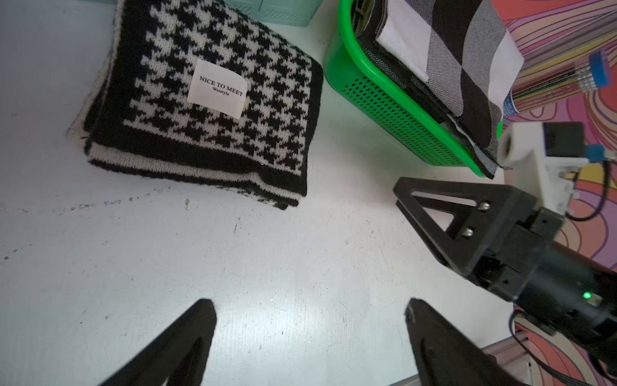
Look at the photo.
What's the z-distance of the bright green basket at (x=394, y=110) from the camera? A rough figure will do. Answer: 319 millimetres
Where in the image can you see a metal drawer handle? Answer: There isn't a metal drawer handle in this view.
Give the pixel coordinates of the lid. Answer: No lid in view, so I can't say.
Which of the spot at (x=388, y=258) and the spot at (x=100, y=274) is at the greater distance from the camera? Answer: the spot at (x=388, y=258)
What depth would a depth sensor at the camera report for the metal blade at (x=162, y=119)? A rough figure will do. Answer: I can't spot any metal blade.
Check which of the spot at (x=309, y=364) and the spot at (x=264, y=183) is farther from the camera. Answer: the spot at (x=309, y=364)
